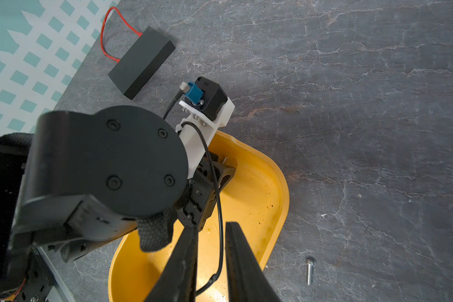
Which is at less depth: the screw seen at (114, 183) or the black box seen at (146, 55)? the screw
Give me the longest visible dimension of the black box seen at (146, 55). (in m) about 0.158 meters
